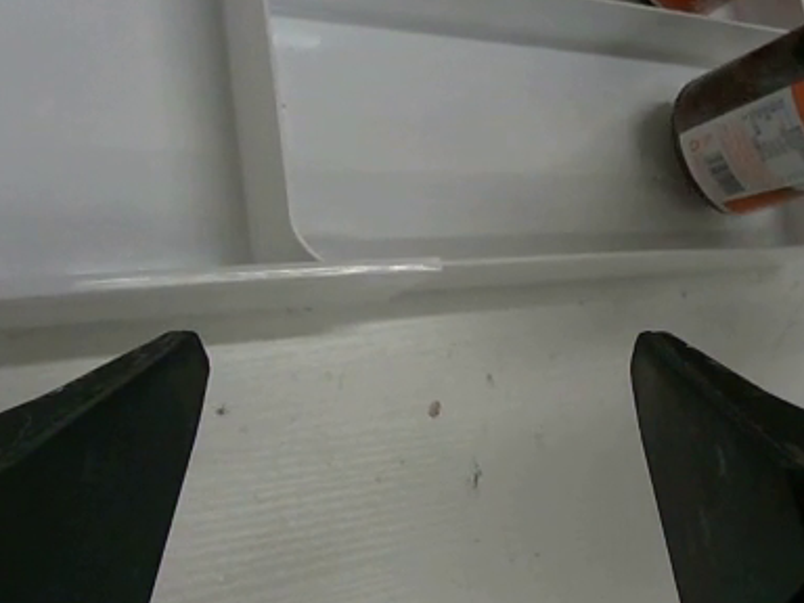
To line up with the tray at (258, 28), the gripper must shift left.
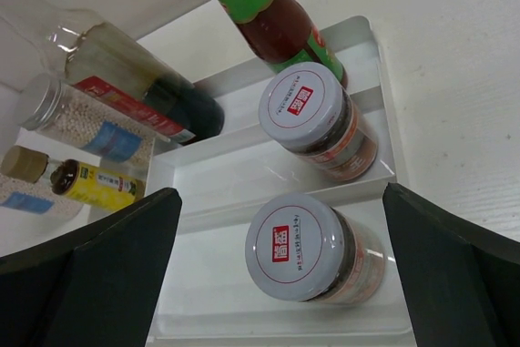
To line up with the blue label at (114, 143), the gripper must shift left.
